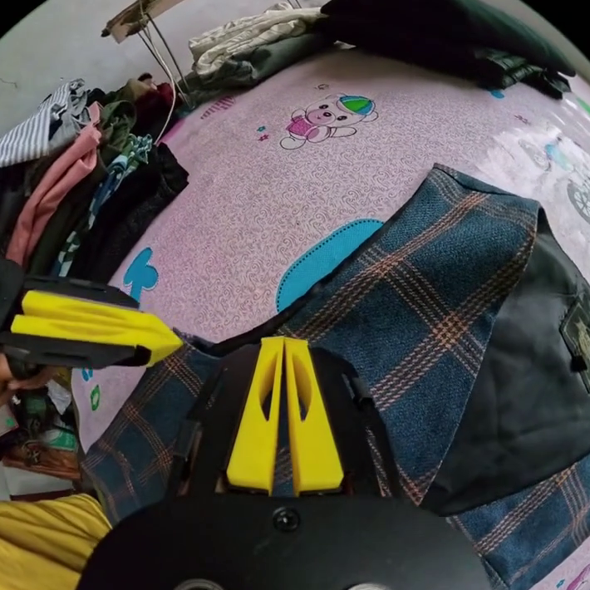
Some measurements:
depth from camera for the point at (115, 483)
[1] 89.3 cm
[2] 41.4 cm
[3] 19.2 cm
3

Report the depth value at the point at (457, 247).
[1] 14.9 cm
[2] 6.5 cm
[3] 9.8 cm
1

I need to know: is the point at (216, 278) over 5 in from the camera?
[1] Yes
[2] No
1

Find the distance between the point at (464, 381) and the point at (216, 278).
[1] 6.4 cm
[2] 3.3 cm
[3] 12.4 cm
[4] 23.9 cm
4

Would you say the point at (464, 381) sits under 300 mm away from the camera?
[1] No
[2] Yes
2

